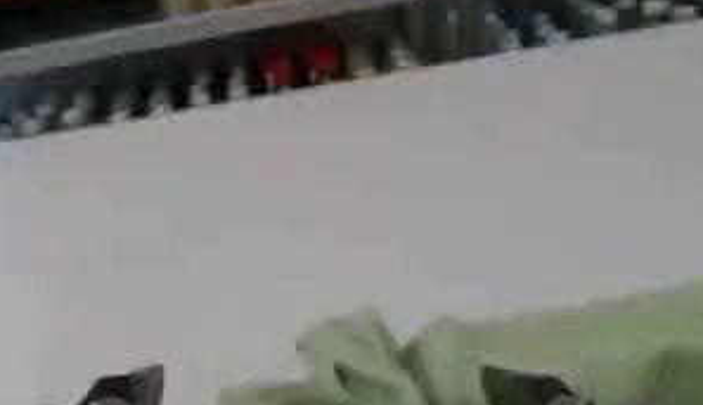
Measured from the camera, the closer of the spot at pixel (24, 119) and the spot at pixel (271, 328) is the spot at pixel (271, 328).
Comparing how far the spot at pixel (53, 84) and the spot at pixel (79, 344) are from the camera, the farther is the spot at pixel (53, 84).
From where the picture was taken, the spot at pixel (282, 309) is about 0.3 meters away.
